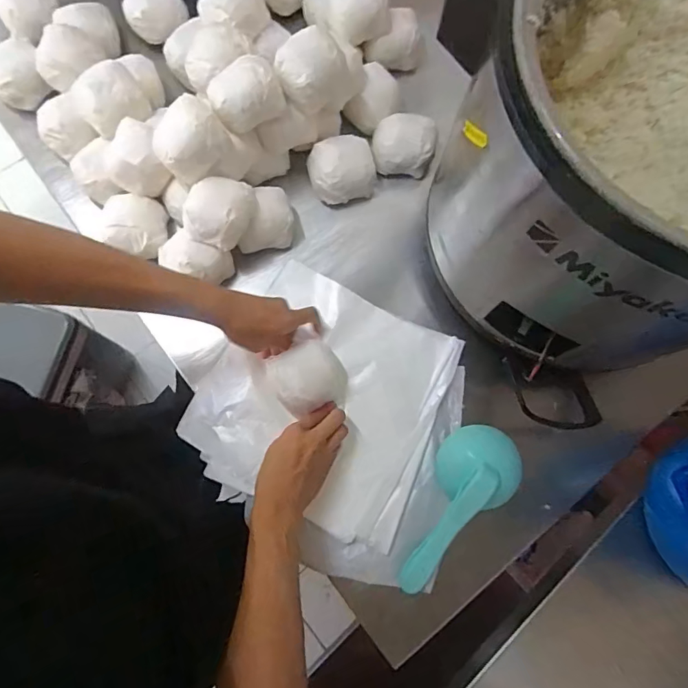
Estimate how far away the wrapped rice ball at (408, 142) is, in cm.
64.6
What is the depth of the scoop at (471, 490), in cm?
53.9
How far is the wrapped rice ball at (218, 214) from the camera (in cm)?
58.0
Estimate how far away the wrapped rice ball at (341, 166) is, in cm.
63.1
